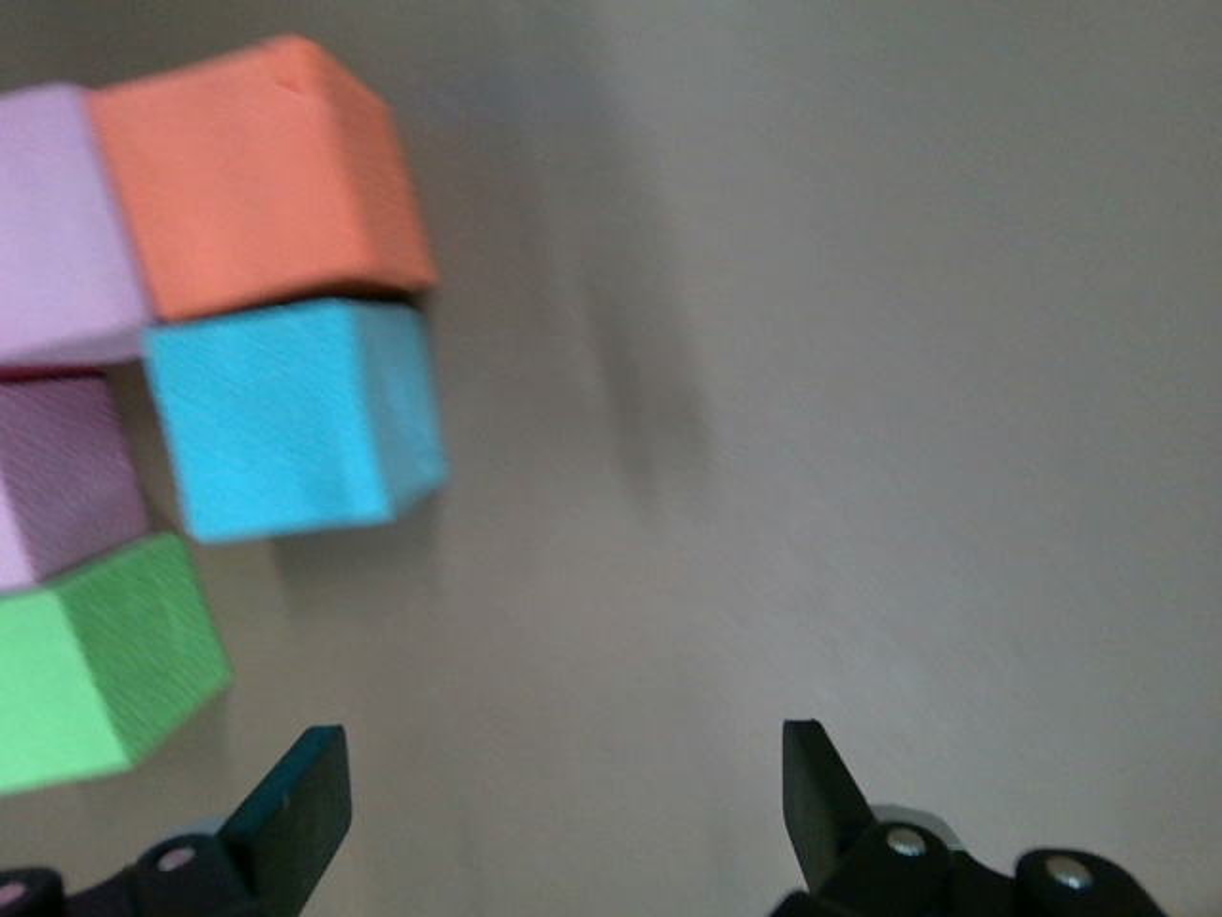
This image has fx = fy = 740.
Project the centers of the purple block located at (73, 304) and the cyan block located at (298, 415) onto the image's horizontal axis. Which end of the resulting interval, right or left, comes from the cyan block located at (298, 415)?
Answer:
right
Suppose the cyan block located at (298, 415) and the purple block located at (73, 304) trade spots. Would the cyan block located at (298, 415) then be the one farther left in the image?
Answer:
yes
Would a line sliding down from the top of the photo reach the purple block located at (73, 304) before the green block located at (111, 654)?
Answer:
yes
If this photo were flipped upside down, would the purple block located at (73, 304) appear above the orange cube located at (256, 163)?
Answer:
yes
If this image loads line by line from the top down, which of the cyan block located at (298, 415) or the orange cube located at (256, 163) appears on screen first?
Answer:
the orange cube
